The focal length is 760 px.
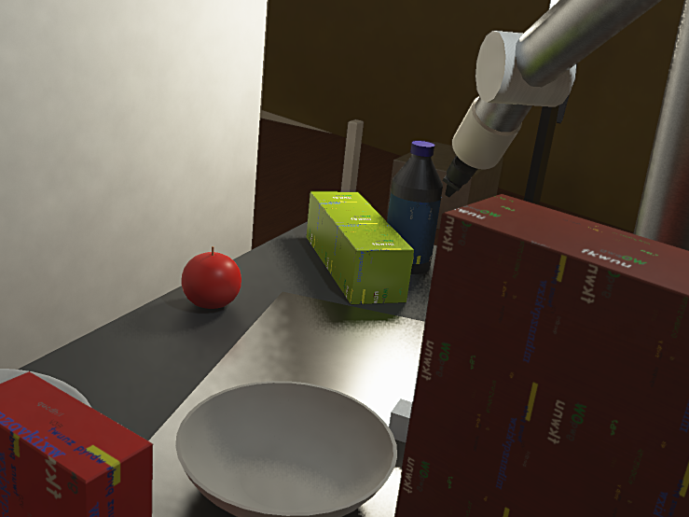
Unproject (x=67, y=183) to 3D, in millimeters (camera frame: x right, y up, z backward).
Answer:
(-323, 88, -884)

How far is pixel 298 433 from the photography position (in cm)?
64.2

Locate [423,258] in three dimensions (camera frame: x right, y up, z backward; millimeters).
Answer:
(106, 1, -1016)

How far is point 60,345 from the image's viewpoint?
0.944 meters

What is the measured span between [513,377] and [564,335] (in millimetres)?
36

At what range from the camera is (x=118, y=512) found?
34.6 centimetres

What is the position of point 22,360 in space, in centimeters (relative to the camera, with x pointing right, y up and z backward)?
(-37.8, -12.0, -89.4)

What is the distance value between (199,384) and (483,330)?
0.412 metres

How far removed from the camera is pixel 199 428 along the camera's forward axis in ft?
1.977

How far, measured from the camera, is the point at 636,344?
0.316 metres

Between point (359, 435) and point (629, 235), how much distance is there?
33.2cm

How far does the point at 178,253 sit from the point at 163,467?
0.556m

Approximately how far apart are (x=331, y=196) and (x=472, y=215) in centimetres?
71.2

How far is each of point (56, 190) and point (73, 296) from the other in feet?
0.469

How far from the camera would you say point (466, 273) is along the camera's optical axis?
0.363 metres

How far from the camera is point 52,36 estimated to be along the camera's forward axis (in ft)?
2.656

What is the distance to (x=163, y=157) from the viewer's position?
1029mm

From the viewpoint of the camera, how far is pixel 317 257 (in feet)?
3.419
